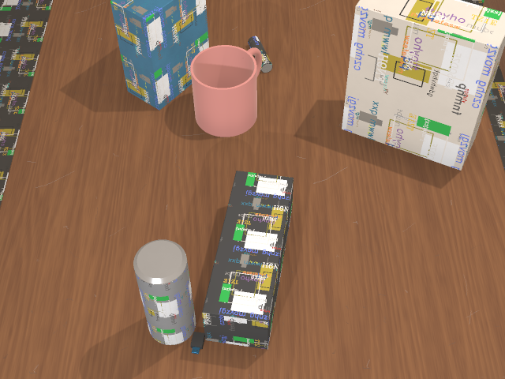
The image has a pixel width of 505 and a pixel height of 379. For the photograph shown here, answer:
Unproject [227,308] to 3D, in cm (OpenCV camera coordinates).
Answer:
(-2.6, 12.5, 78.8)

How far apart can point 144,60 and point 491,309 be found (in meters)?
0.537

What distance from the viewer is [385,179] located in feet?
3.206

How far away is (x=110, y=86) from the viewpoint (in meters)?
1.095

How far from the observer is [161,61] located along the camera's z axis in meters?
1.008

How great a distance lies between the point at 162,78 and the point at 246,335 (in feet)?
1.302

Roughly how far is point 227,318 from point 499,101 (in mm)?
1615

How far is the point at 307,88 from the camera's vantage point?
108.6 cm

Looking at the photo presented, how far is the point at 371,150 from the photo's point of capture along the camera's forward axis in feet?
3.312

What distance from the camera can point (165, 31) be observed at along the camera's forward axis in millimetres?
983

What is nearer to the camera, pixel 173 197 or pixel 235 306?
pixel 235 306

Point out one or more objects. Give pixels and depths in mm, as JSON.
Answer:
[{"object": "box", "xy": [248, 260], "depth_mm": 825}]

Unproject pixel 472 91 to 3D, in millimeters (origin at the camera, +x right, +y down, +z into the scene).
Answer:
(258, -115, 884)

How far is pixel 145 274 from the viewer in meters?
0.731

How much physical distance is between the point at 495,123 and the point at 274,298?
1.469 metres

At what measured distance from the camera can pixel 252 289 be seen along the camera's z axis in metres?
0.802

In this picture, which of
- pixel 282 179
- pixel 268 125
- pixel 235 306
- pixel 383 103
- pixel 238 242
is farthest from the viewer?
pixel 268 125
